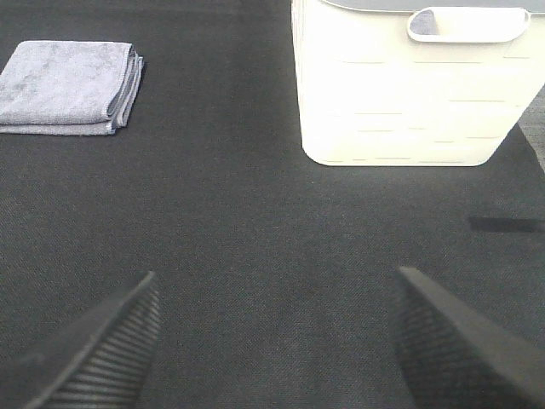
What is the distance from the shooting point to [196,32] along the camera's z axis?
0.622m

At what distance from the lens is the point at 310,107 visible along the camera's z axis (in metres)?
0.411

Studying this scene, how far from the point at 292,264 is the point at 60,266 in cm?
20.7

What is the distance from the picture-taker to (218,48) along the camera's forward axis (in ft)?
1.960

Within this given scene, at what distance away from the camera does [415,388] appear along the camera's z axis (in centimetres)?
10.3

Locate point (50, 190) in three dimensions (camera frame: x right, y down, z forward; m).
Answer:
(-0.227, 0.001, 0.439)

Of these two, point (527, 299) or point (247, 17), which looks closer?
point (527, 299)

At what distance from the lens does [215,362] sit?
331 mm

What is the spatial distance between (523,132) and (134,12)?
56.0cm

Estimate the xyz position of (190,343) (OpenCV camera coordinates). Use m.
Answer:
(-0.066, 0.122, 0.340)

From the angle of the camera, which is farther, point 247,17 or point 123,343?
point 247,17

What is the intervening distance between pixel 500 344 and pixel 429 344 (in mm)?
18

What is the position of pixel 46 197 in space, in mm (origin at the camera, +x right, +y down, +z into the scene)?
(-228, 7, 433)

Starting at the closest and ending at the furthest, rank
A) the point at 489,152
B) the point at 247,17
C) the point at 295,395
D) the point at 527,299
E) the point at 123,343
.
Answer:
1. the point at 123,343
2. the point at 295,395
3. the point at 527,299
4. the point at 489,152
5. the point at 247,17

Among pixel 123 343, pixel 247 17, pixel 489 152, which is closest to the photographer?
pixel 123 343

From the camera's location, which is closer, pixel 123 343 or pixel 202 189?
pixel 123 343

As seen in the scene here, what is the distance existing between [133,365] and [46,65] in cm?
54.5

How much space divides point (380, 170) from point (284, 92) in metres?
0.166

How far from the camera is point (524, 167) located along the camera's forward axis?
0.464 m

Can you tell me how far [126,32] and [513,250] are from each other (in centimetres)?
56.2

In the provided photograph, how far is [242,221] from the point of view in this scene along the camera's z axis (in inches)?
16.36

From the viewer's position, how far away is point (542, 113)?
515mm

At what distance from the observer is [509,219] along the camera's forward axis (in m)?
0.420
